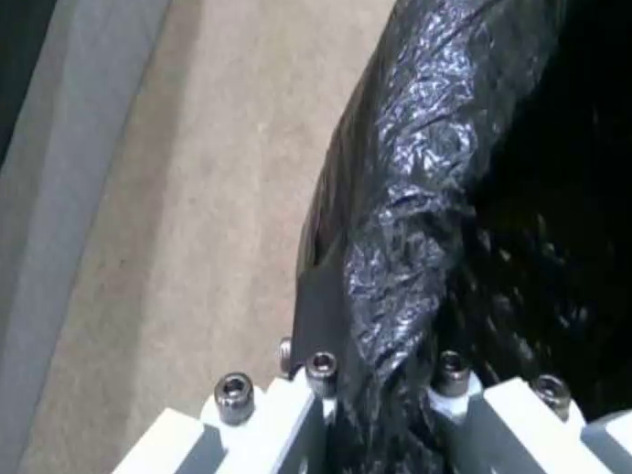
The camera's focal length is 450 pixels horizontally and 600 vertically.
- pixel (209, 130) behind pixel (144, 305) (depth): 83 millimetres
- pixel (56, 144) distance to camera: 528 millimetres
- closest between pixel (217, 8) and pixel (292, 158): pixel (292, 158)
- pixel (61, 88) z-depth: 527 millimetres
- camera depth of pixel (107, 58): 605 millimetres
- d(pixel (209, 130), pixel (107, 58)): 150 millimetres
